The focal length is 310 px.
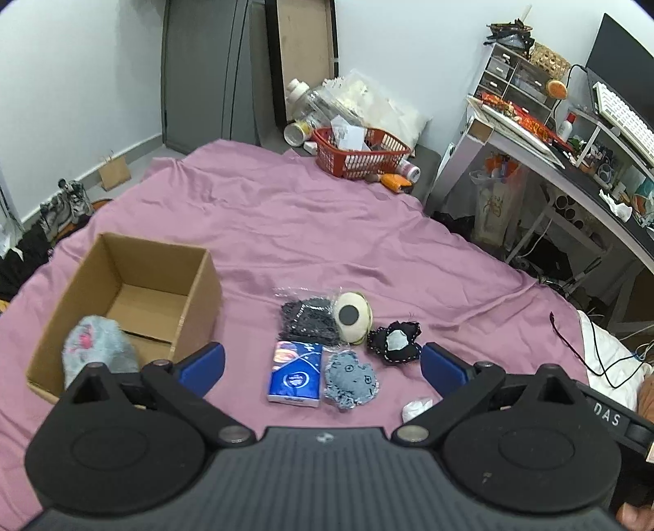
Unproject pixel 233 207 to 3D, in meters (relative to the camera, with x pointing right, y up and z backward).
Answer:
(-0.148, 0.106, -0.474)

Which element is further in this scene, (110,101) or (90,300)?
(110,101)

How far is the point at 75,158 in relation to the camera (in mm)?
941

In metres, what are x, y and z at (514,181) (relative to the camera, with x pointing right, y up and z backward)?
(0.531, 0.252, -0.702)

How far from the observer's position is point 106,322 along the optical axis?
0.255 meters

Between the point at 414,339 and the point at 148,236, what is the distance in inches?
15.88

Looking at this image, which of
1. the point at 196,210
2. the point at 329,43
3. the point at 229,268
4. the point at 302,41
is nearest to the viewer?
the point at 229,268

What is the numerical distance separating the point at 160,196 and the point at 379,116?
0.634 m

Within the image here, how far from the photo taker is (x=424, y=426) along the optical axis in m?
0.062

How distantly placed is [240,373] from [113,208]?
370mm

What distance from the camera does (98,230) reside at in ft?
1.276

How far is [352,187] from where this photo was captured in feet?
1.872

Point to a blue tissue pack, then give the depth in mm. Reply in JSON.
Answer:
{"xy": [296, 371], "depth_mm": 296}

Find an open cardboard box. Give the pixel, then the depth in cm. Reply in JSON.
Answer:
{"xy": [122, 262], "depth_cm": 31.7}

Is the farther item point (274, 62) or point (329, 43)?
point (329, 43)

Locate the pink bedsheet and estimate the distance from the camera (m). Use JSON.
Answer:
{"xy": [327, 228], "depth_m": 0.493}

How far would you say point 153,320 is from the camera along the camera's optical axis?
0.325 metres

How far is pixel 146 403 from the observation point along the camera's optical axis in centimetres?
7.8

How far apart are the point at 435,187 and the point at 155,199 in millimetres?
616

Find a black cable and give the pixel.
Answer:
(576, 354)

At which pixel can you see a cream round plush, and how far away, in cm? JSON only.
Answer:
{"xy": [351, 317], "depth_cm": 35.0}

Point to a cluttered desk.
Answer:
[572,163]

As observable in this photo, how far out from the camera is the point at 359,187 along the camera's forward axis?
57.5 cm
